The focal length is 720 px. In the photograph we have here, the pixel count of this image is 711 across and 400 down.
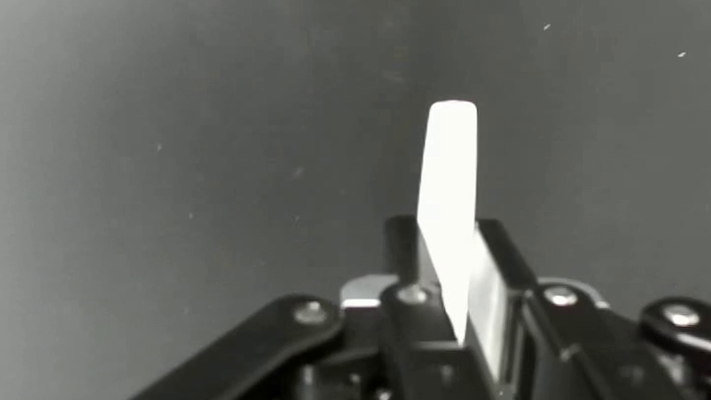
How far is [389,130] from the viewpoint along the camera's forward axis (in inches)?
11.46

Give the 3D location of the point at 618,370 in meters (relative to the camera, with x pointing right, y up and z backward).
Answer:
(0.036, -0.023, -0.101)

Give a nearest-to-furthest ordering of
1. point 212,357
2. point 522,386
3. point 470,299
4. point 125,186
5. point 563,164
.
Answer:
point 212,357 → point 522,386 → point 470,299 → point 125,186 → point 563,164

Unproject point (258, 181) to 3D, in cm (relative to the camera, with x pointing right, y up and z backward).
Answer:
(-3.8, 0.7, -27.8)

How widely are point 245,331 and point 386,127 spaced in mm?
184

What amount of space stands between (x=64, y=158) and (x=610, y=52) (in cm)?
22.8

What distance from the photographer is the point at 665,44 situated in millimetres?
326

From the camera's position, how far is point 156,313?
27.6 cm

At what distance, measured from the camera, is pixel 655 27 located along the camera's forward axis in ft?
1.056

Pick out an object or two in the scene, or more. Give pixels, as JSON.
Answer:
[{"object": "white spoon", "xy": [449, 165]}]

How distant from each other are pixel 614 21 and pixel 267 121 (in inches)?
6.20

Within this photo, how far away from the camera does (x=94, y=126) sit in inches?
9.97

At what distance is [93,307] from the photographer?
26.7cm

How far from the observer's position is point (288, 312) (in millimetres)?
121

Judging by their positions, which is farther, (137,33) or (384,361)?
(137,33)

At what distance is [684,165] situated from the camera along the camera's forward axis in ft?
1.132

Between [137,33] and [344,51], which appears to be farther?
[344,51]
